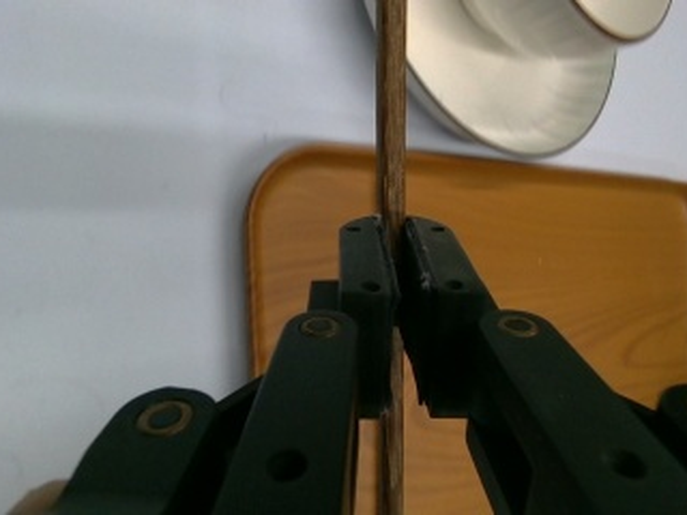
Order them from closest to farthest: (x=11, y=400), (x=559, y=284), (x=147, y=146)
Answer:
(x=11, y=400) → (x=147, y=146) → (x=559, y=284)

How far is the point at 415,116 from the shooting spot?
0.23 metres

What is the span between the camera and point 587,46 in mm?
197

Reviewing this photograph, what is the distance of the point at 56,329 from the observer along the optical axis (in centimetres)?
14.9

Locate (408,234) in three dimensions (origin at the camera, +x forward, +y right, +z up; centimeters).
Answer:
(9.8, 1.4, 0.5)

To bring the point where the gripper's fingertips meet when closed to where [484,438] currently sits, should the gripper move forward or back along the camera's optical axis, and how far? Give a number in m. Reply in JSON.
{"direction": "back", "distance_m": 0.039}

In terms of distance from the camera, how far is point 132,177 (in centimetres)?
16.3

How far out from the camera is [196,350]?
173 millimetres

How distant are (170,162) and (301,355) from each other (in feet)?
0.42

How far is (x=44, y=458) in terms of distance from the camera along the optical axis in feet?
0.48

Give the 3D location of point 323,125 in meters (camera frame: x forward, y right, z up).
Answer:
(0.202, -0.009, 0.057)

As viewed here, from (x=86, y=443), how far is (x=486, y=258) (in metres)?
0.19

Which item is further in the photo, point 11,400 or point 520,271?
point 520,271

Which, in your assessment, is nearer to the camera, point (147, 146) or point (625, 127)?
point (147, 146)

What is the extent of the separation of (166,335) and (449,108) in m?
0.16

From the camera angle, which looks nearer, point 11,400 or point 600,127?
point 11,400

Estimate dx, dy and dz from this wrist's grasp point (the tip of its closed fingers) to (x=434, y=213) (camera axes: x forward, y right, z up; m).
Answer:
(0.113, 0.030, 0.023)

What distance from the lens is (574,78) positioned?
262 mm

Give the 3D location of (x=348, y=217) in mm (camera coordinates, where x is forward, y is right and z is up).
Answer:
(202, 3, 17)

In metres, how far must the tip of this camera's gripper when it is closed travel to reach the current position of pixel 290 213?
0.09

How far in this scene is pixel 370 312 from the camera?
0.250 feet

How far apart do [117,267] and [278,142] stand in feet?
0.25

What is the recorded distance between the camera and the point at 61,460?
0.490 ft

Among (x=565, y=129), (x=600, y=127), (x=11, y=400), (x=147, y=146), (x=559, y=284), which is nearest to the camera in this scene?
(x=11, y=400)

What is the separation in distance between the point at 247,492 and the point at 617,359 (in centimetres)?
32.9

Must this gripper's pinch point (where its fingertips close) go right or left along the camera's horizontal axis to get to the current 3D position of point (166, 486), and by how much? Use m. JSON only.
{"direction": "left", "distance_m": 0.032}
